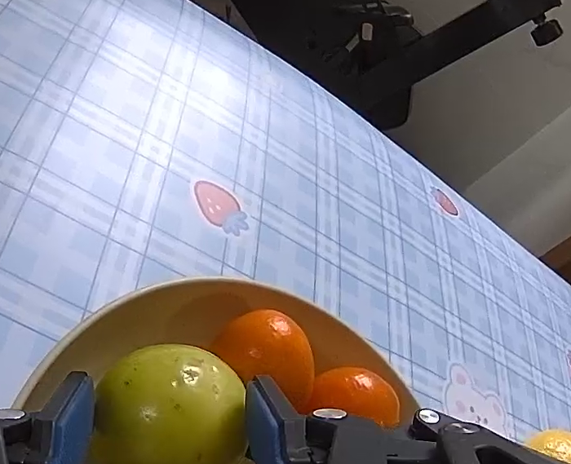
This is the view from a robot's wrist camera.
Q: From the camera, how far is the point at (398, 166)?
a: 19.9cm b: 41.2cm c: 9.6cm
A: b
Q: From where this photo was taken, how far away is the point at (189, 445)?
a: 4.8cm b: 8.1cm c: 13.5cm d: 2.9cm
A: c
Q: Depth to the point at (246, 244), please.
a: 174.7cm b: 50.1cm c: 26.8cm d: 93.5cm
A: c
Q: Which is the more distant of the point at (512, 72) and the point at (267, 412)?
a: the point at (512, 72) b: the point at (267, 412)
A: a
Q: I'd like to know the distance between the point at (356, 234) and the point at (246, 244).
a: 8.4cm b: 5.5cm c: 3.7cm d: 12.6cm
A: a
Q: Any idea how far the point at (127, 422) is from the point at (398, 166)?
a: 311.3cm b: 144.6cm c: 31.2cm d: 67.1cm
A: c
